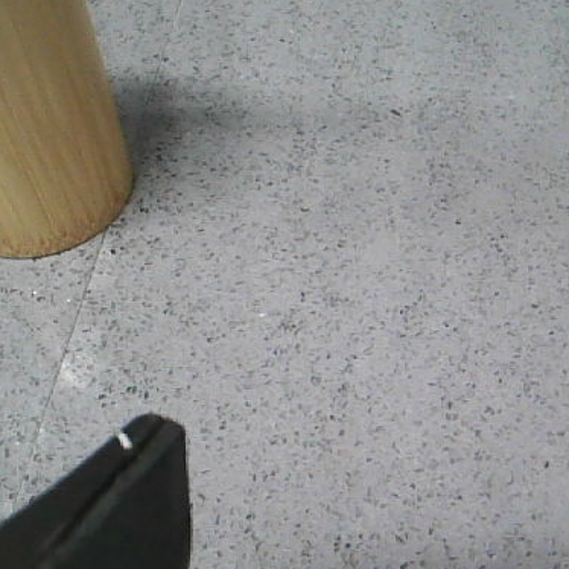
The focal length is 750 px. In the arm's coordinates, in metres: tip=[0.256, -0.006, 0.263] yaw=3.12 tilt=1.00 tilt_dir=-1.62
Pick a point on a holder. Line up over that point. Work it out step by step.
Holder: at (3, 93)
Where the gripper would land: below the image
Gap right in the image ≈ -0.122 m
Gap up in the image ≈ 0.148 m
Image right, in the arm's axes = (cos(yaw), sin(yaw)) = (cos(3.12), sin(3.12)) = (-1.000, 0.022)
Image up, in the arm's axes = (-sin(yaw), cos(yaw)) = (-0.022, -1.000)
Move = gap right × image right + gap up × image up = -0.122 × (-1.000, 0.022) + 0.148 × (-0.022, -1.000) = (0.119, -0.151) m
Goal = tip + move = (0.256, -0.006) + (0.119, -0.151) = (0.375, -0.157) m
Distance to move = √(0.119² + (-0.151)²) = 0.192 m
Lined up before moving (within 0.02 m)? 0.192 ≥ 0.02, so no
